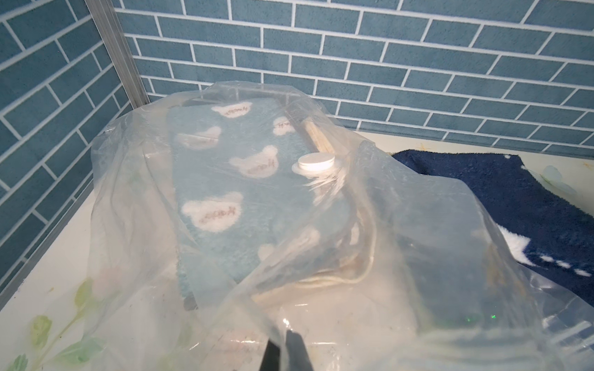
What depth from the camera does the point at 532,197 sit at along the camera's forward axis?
1.311 feet

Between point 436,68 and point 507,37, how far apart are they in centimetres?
10.9

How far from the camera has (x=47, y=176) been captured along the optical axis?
1.227ft

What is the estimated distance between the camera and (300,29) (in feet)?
1.556

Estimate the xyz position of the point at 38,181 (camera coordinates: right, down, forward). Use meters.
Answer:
(-0.421, -0.008, 0.360)

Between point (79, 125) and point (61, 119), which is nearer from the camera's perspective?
point (61, 119)

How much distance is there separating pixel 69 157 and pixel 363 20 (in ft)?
1.931

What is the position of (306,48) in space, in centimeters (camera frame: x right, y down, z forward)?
(1.6, -25.7, 49.5)

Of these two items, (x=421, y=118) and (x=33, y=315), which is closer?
(x=33, y=315)

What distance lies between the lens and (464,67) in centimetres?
50.2

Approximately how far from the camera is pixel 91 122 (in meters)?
0.455

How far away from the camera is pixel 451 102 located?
1.808 feet

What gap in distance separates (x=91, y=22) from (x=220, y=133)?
13.93 inches

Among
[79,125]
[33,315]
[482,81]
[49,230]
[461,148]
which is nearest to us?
[33,315]

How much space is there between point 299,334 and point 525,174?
1.528 ft

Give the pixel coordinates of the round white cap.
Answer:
(316,163)

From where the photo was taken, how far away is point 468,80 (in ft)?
1.703

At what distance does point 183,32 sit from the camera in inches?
19.15
